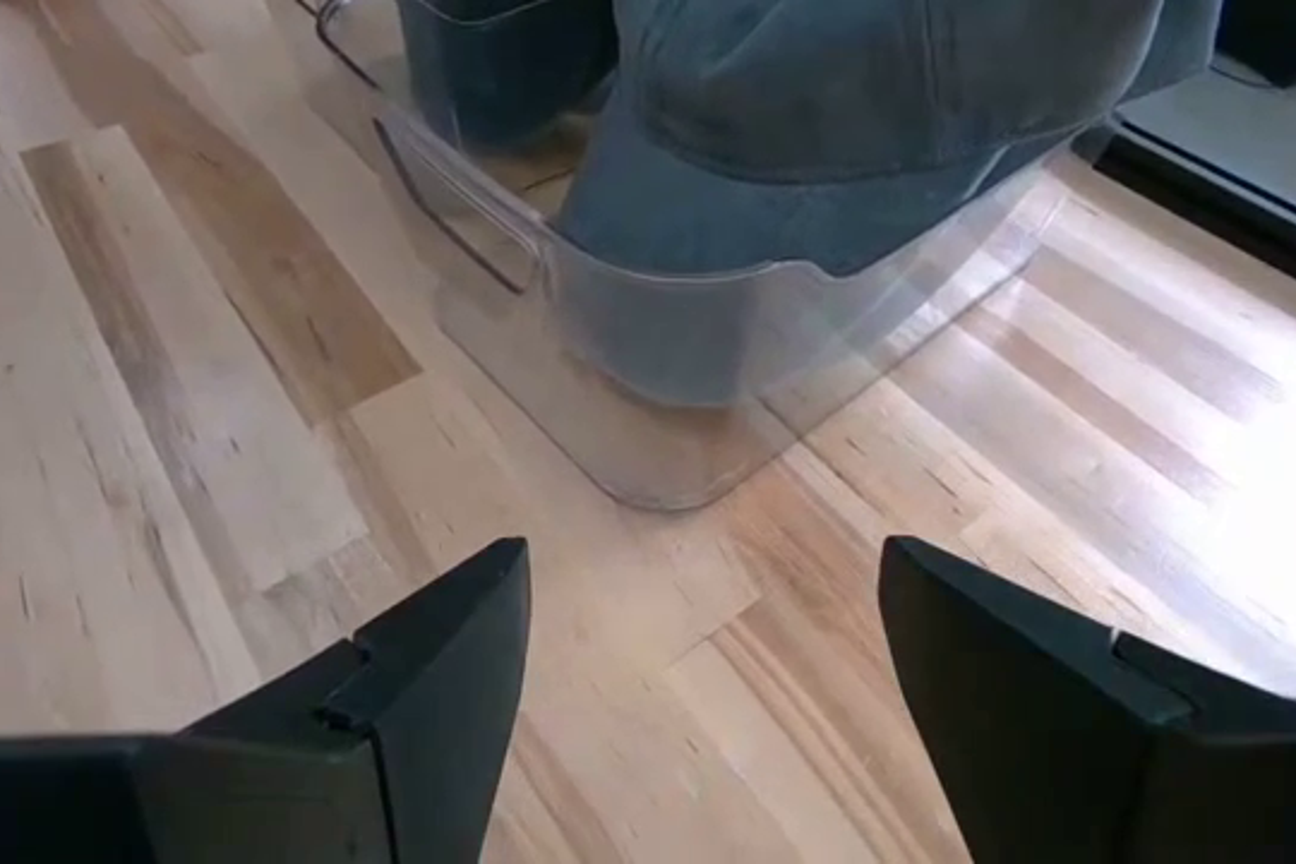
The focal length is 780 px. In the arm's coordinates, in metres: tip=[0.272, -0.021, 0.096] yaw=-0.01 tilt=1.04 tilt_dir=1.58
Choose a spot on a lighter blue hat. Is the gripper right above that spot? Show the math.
Lighter blue hat: at (872, 97)
Where the gripper would land: (699, 788)
Gap right in the picture ≈ 0.047 m
Gap up in the picture ≈ 0.138 m
Picture right, in the arm's axes = (cos(yaw), sin(yaw)) = (cos(-0.01), sin(-0.01)) = (1.000, -0.010)
Picture up, in the arm's axes = (-sin(yaw), cos(yaw)) = (0.010, 1.000)
Move = gap right × picture right + gap up × picture up = 0.047 × (1.000, -0.010) + 0.138 × (0.010, 1.000) = (0.048, 0.138) m
Goal = tip + move = (0.272, -0.021) + (0.048, 0.138) = (0.320, 0.117) m
Distance to move = √(0.048² + 0.138²) = 0.146 m
Lined up (within 0.02 m)? 0.146 ≥ 0.02, so no
